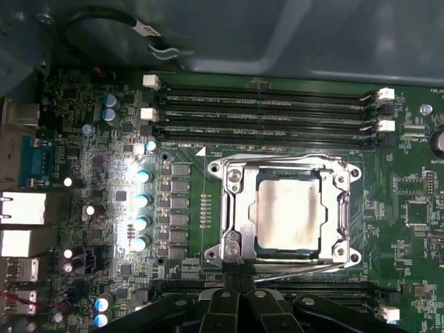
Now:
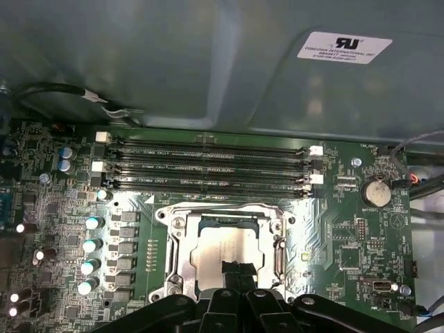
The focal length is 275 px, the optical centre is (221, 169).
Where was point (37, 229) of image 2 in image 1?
[83, 184]
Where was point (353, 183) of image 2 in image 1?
[421, 133]
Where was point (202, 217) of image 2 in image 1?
[260, 170]
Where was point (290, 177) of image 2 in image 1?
[353, 125]
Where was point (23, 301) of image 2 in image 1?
[74, 258]
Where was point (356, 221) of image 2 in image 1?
[424, 174]
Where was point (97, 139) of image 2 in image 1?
[145, 83]
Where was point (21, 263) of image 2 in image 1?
[70, 220]
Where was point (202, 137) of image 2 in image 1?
[256, 82]
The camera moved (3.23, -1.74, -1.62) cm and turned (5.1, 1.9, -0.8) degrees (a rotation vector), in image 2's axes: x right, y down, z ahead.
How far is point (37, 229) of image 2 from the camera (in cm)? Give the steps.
Same point in image 1: (83, 184)
Lens distortion: small
Corrected for the turn = (83, 184) rotated by (-5.1, -1.9, 0.8) degrees = (70, 207)
Parallax in x = 70 - 37 = 33 px
Pixels from centre = 70 - 221 = -151 px
Depth = (focal length × move right - pixels from centre × move ahead) / parallax = (275 × 3.23 - (-151) × (-1.62)) / 33 = (888.25 - 244.62) / 33 = 643.63 / 33 = 19.5 cm
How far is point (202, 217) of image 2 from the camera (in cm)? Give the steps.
Same point in image 1: (260, 170)
Lens distortion: small
Corrected for the turn = (260, 170) rotated by (-5.1, -1.9, 0.8) degrees = (251, 195)
Parallax in x = 251 - 202 = 49 px
Pixels from centre = 251 - 221 = 30 px
Depth = (focal length × move right - pixels from centre × move ahead) / parallax = (275 × 3.23 - 30 × (-1.62)) / 49 = (888.25 - (-48.6)) / 49 = 936.85 / 49 = 19.1 cm
